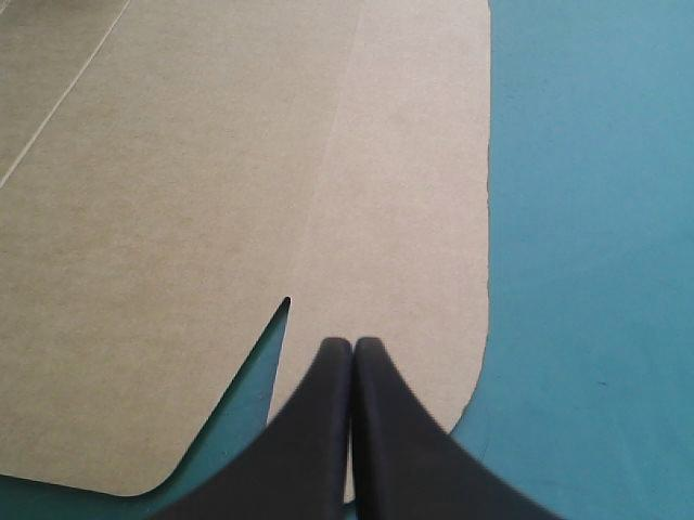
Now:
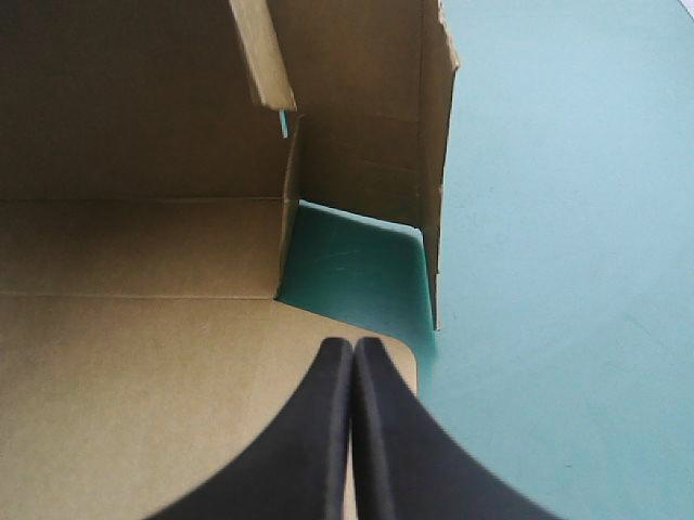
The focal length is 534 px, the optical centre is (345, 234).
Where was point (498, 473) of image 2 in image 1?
[522, 381]
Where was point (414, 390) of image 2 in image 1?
[437, 284]
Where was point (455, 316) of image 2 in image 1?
[491, 213]
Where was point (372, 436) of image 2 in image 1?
on the gripper
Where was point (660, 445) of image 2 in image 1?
out of view
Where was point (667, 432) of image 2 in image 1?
out of view
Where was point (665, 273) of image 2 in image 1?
out of view
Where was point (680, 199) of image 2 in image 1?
out of view
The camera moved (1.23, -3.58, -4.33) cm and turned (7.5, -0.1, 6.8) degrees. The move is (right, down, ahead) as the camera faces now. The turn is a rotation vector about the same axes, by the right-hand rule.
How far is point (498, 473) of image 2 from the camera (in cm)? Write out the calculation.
Same point in image 1: (522, 381)
Lens distortion: small
Corrected for the turn = (522, 381) rotated by (-7.5, 0.1, -6.8) degrees = (552, 436)
Disparity in x = 552 - 498 = 54 px
Pixels from centre = 552 - 345 = 207 px
Depth = (focal length * move right - pixels from centre * move ahead) / disparity = (534 * 1.23 - 207 * (-4.33)) / 54 = (656.82 - (-896.31)) / 54 = 1553.13 / 54 = 28.8 cm
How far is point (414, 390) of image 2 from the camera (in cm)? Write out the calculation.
Same point in image 1: (437, 284)
Lens distortion: small
Corrected for the turn = (437, 284) rotated by (-7.5, 0.1, -6.8) degrees = (449, 344)
Disparity in y = 344 - 390 = -46 px
Pixels from centre = 344 - 234 = 110 px
Depth = (focal length * move down - pixels from centre * move ahead) / disparity = (534 * (-3.58) - 110 * (-4.33)) / (-46) = (-1911.72 - (-476.3)) / (-46) = -1435.42 / (-46) = 31.2 cm
